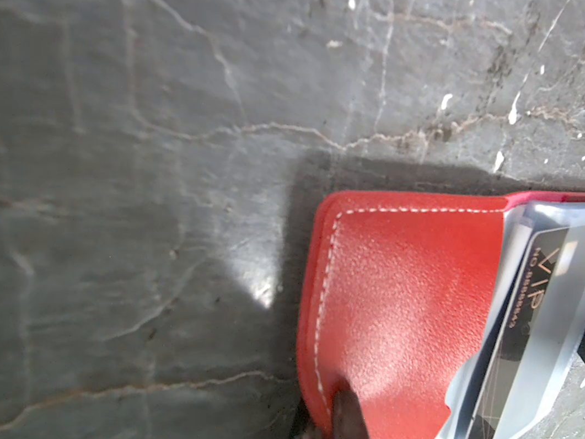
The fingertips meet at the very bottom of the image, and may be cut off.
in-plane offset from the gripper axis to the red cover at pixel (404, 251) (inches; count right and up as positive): (0.7, 1.6)
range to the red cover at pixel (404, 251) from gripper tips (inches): 1.8
